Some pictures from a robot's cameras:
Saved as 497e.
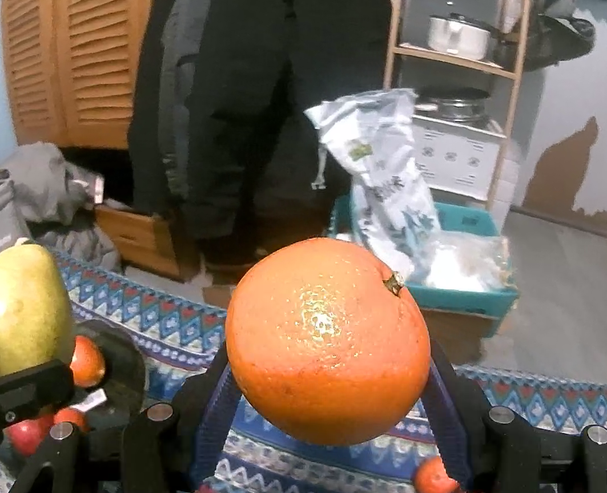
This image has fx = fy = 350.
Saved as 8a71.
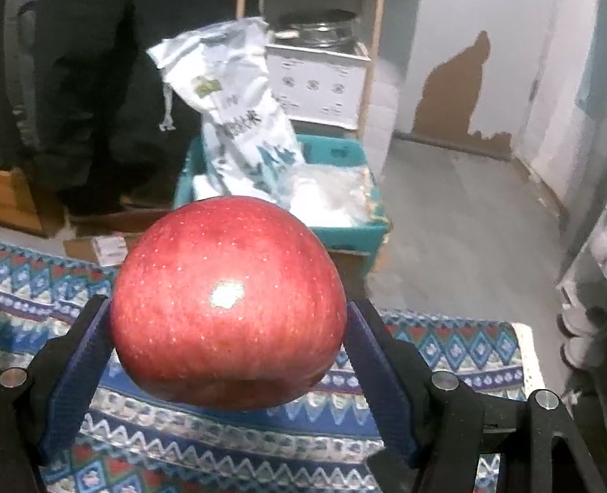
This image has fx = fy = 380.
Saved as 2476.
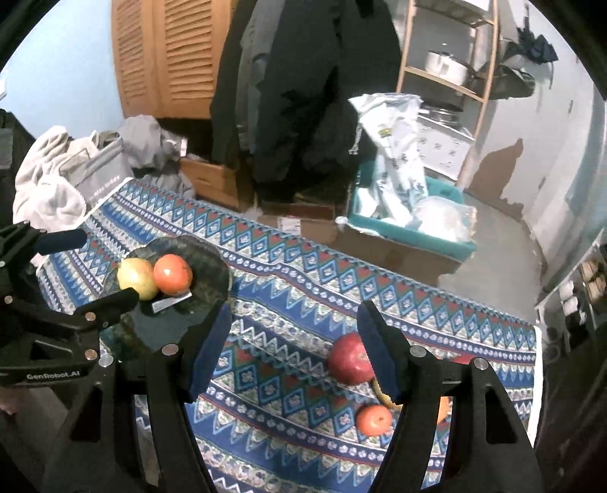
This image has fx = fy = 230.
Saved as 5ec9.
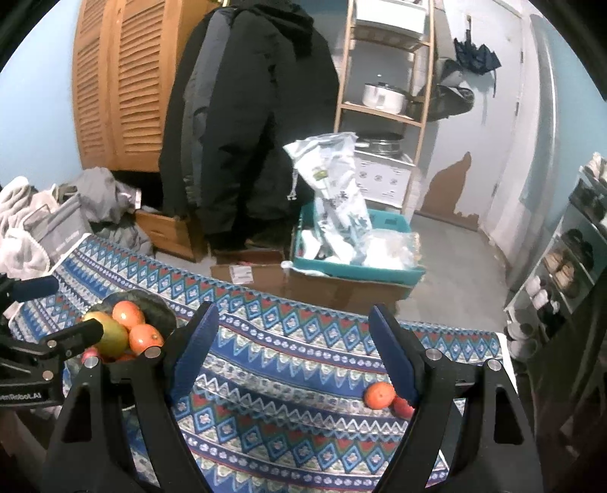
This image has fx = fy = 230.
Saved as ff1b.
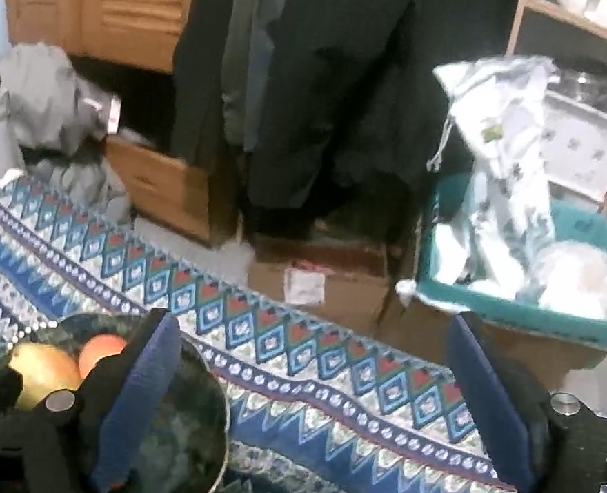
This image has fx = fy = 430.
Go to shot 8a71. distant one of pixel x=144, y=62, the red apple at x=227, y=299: Pixel x=144, y=62
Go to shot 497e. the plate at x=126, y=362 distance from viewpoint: 38.3 centimetres
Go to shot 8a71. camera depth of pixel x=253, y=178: 65.0 centimetres
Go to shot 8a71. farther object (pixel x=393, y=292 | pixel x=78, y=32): Pixel x=393, y=292
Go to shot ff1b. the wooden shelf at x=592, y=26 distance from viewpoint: 54.3 centimetres
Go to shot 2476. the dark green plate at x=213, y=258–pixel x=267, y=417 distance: 25.1 centimetres
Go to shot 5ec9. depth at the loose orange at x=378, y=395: 26.8 centimetres
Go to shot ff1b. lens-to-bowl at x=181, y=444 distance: 33.4 centimetres
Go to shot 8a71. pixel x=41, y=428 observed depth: 5.7 centimetres
